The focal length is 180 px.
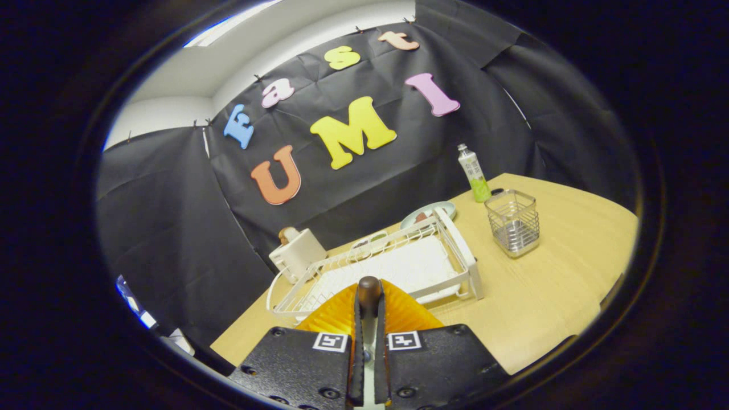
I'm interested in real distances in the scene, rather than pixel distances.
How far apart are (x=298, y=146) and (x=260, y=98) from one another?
535 mm

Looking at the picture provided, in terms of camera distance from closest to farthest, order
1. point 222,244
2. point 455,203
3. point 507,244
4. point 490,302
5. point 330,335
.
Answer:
1. point 330,335
2. point 490,302
3. point 507,244
4. point 455,203
5. point 222,244

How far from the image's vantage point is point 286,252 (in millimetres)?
537

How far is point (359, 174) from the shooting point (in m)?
0.852

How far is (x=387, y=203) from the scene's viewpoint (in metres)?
0.858

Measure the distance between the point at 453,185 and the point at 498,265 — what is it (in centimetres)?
61.4

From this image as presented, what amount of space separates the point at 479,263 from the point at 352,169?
71.9 centimetres

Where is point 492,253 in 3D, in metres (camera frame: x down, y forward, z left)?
(0.097, 0.281, -0.234)

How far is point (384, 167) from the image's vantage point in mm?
827

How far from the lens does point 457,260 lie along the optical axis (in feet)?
1.047

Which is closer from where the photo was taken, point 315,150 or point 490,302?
point 490,302

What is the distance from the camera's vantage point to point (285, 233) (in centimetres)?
61.9

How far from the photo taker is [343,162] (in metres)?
0.850

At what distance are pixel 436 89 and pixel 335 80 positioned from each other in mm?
542

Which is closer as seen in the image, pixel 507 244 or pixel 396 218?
pixel 507 244

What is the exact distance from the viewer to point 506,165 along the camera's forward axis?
704 mm

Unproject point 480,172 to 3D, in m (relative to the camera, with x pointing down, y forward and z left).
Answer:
(-0.132, 0.487, -0.345)
